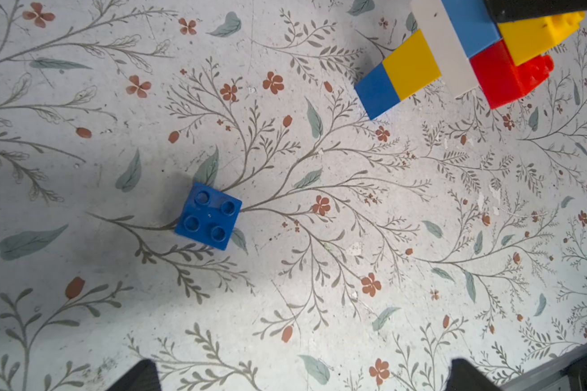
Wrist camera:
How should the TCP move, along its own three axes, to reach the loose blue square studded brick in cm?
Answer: 5cm to the left, 0cm up, 10cm forward.
